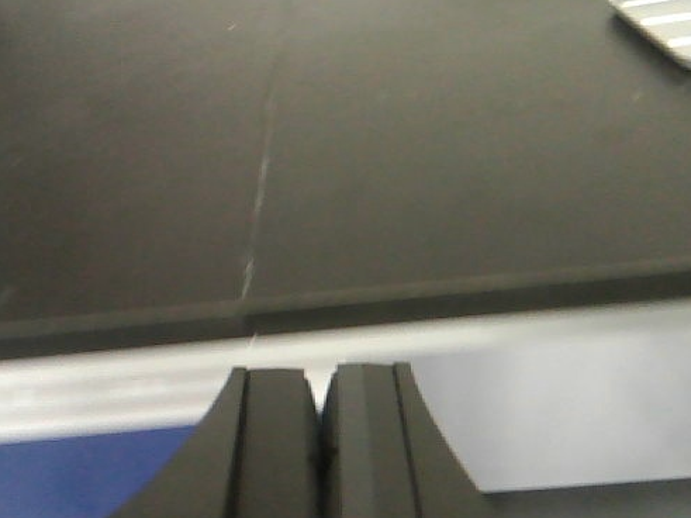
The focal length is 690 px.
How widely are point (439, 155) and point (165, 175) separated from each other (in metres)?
0.18

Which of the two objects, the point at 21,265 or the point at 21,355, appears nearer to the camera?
the point at 21,355

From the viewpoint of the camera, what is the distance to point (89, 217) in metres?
0.42

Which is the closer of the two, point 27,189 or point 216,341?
point 216,341

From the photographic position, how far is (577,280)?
1.093 ft

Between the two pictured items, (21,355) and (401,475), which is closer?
(401,475)

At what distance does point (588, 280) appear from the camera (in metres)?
0.33

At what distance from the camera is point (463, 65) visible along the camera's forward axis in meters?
0.53

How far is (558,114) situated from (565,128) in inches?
0.78

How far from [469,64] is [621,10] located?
0.434 ft

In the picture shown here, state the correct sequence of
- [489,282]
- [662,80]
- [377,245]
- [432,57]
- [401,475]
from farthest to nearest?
[432,57], [662,80], [377,245], [489,282], [401,475]

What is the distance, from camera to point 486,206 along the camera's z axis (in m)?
0.38

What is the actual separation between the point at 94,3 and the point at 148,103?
1.050ft

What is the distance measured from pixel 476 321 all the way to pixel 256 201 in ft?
0.48

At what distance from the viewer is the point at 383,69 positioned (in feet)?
1.76

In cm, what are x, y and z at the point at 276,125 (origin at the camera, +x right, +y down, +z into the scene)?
(-4.8, -9.3, 48.3)

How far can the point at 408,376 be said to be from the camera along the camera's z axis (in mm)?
116

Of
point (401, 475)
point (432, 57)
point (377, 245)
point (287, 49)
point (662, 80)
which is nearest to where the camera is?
point (401, 475)

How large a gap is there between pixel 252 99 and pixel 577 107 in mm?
232

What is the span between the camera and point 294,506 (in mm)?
87

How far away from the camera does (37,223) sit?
419 millimetres

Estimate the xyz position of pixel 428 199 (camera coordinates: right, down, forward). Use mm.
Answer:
(47, -34, 391)

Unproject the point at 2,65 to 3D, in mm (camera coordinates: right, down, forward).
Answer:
(-325, -184, 647)
